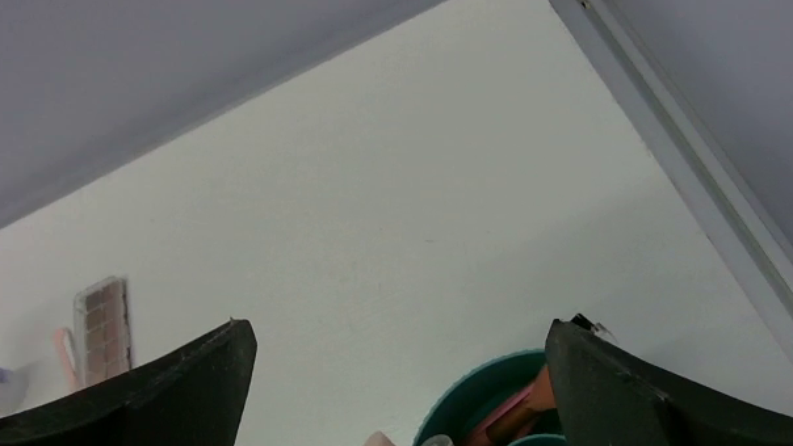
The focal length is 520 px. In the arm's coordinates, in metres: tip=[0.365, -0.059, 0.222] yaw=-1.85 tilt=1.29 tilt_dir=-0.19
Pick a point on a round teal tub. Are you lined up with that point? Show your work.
Round teal tub: pixel (470, 399)
Going straight down, the gripper lands at: (491, 408)
Offset right in the image ≈ -0.008 m
Offset up in the image ≈ 0.004 m
Image right, in the arm's axes = (cos(yaw), sin(yaw)) = (cos(-1.85), sin(-1.85)) = (-0.276, -0.961)
Image up, in the arm's axes = (-sin(yaw), cos(yaw)) = (0.961, -0.276)
Move = offset right × image right + offset up × image up = -0.008 × (-0.276, -0.961) + 0.004 × (0.961, -0.276) = (0.006, 0.007) m
Target = tip + move = (0.365, -0.059) + (0.006, 0.007) = (0.371, -0.052) m
Distance to move = √(0.006² + 0.007²) = 0.009 m
Lined up (within 0.02 m)? 0.009 < 0.02, so yes
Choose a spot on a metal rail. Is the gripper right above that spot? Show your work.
Metal rail: pixel (691, 156)
Going straight down, the gripper lands at: (491, 408)
Offset right in the image ≈ 0.154 m
Offset up in the image ≈ 0.189 m
Image right, in the arm's axes = (cos(yaw), sin(yaw)) = (cos(-1.85), sin(-1.85)) = (-0.276, -0.961)
Image up, in the arm's axes = (-sin(yaw), cos(yaw)) = (0.961, -0.276)
Move = offset right × image right + offset up × image up = 0.154 × (-0.276, -0.961) + 0.189 × (0.961, -0.276) = (0.139, -0.200) m
Target = tip + move = (0.365, -0.059) + (0.139, -0.200) = (0.504, -0.259) m
Distance to move = √(0.139² + (-0.200)²) = 0.244 m
Lined up (within 0.02 m)? 0.244 ≥ 0.02, so no
